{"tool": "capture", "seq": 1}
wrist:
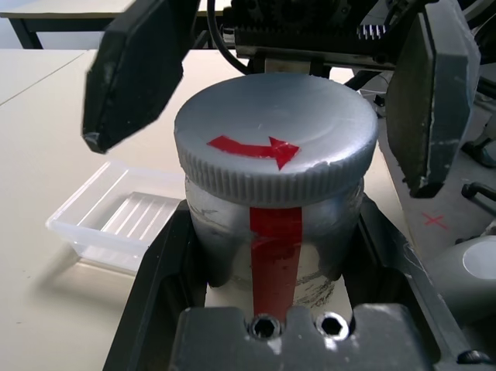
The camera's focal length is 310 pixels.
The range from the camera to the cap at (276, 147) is 0.08 metres.
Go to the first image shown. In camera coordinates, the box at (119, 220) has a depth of 0.29 metres.
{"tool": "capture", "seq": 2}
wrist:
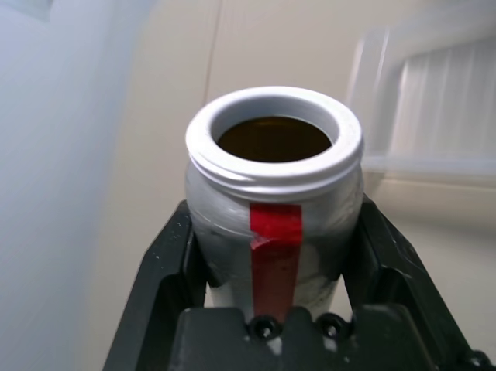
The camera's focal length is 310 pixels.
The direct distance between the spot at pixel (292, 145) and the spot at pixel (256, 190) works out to 0.04 metres.
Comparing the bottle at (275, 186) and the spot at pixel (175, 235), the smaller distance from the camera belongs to the bottle at (275, 186).
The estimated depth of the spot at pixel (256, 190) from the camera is 0.07 metres.
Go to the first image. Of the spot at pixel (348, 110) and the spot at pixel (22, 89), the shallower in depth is the spot at pixel (348, 110).
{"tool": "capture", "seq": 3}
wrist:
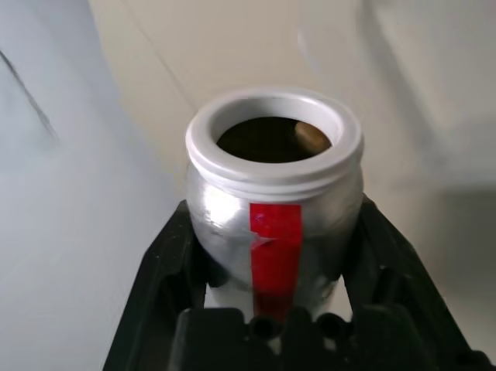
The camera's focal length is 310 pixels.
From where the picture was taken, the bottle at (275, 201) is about 0.07 metres away.
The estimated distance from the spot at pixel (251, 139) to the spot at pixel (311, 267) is 0.04 metres.
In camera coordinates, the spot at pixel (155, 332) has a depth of 0.07 metres.
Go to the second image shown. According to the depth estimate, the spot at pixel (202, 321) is 0.06 metres from the camera.
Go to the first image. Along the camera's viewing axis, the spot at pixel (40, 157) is 0.37 metres out.
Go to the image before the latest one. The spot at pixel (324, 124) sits 0.09 metres from the camera.
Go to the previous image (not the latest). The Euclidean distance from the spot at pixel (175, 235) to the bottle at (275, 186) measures 0.04 metres.
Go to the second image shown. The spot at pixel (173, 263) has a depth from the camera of 0.08 metres.
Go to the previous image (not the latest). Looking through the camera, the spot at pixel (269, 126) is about 0.09 metres away.
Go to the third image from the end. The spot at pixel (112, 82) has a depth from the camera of 0.08 metres.
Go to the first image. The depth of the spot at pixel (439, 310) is 0.07 metres.
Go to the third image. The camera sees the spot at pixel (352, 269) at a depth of 0.09 metres.
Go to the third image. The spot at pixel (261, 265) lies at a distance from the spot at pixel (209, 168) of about 0.03 metres.
